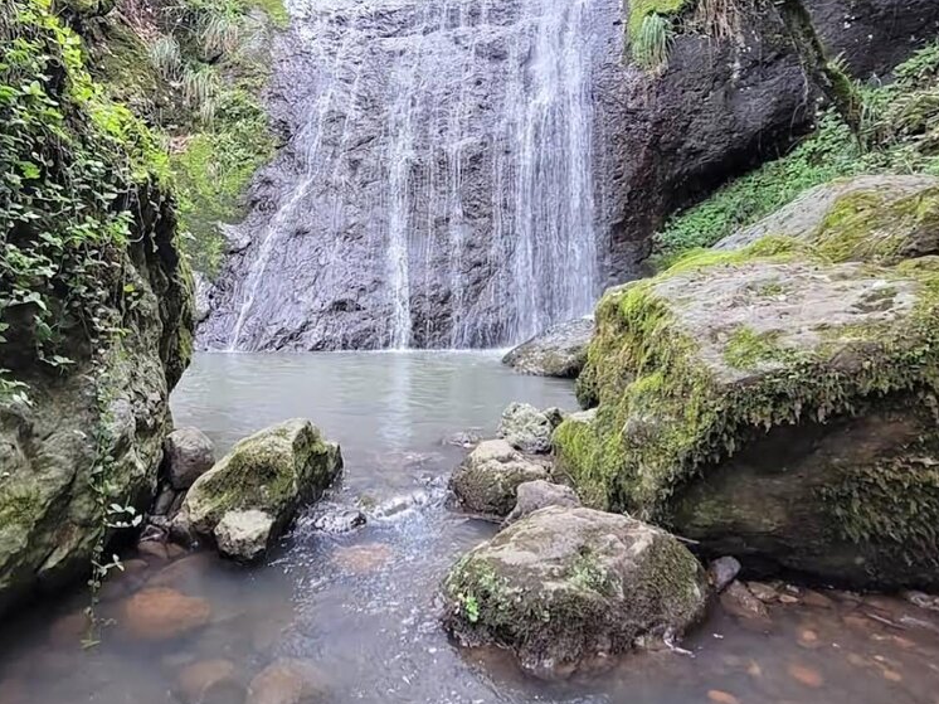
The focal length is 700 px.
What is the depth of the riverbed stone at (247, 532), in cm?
345.3
